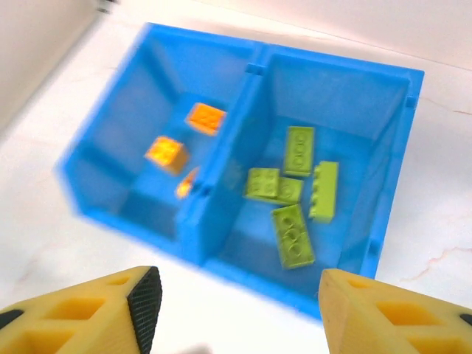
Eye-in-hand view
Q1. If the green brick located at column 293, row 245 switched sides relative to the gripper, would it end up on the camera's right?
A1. no

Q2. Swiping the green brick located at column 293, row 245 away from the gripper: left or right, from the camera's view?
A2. right

